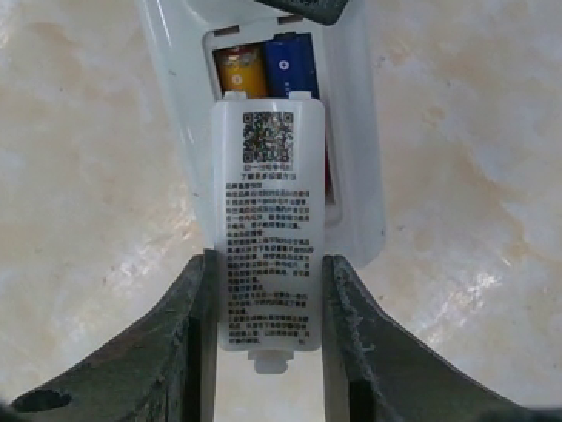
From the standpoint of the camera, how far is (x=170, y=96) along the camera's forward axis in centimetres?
14.5

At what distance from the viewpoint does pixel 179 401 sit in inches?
3.31

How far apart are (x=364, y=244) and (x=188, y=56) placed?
6.6cm

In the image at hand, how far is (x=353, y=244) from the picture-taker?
0.553ft

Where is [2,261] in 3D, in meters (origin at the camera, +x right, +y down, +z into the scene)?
(-0.119, 0.021, 0.286)

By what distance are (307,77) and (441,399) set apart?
0.086 meters

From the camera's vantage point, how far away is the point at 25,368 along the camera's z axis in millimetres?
292

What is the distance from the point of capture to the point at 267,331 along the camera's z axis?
15.2 cm

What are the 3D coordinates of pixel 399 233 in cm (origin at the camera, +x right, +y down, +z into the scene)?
(4.8, 0.9, 27.2)

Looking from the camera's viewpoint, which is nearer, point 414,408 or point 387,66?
point 414,408

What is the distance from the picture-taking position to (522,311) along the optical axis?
27.1cm

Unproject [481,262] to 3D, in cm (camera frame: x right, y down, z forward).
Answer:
(8.1, 2.1, 27.0)

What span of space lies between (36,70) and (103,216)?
67 mm

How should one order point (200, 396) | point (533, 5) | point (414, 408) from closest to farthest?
1. point (414, 408)
2. point (200, 396)
3. point (533, 5)

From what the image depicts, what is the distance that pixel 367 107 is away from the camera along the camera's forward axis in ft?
0.517

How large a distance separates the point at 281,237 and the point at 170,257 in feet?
0.467

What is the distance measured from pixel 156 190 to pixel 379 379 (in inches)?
8.15

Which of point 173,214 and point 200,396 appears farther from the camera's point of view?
point 173,214

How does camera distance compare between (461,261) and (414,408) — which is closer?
(414,408)

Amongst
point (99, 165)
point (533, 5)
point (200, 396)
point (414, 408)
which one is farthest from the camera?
point (99, 165)

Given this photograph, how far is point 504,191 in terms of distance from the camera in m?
0.266

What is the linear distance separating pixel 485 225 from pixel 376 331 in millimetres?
182

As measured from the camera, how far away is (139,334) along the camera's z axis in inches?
3.91
